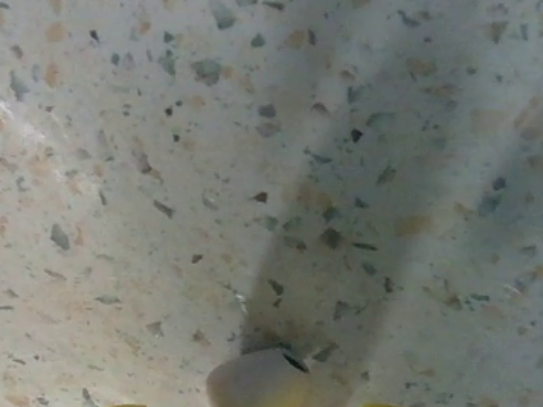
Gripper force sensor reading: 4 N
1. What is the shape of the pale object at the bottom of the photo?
Rounded, with a blunt end
2. Let me check the distance from the spot at pixel (369, 305) to the spot at pixel (48, 339). Measure in cm.
~5.4 centimetres
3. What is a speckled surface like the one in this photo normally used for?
As a floor or a countertop
4. how far away is the spot at pixel (48, 339) from the camera in this shot
Measure in cm.
~9.9 centimetres
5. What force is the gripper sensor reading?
4 N
6. what depth is the spot at pixel (282, 174) at
Measure in cm.
~8.2 centimetres
7. The spot at pixel (284, 269) from the spot at (58, 113), distance? Measure in cm.
~3.9 centimetres
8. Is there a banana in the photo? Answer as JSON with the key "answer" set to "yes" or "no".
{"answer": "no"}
